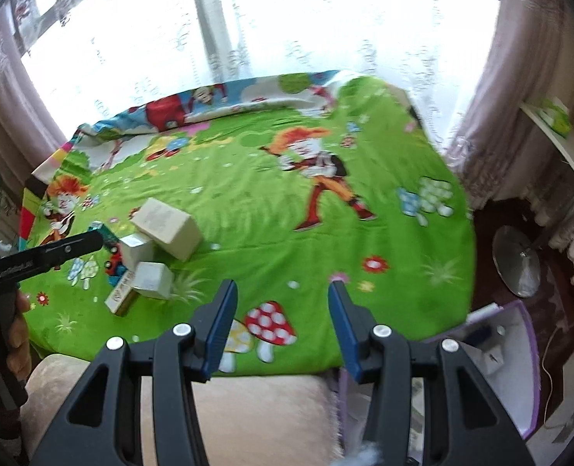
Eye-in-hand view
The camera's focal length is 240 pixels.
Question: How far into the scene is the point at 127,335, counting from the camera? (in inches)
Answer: 10.0 in

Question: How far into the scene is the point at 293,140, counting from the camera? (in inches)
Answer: 17.5 in

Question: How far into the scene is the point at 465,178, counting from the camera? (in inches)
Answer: 29.9 in

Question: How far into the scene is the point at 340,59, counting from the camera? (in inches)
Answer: 20.7 in

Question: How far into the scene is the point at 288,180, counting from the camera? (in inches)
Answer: 15.0 in

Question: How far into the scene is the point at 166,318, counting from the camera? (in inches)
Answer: 10.6 in

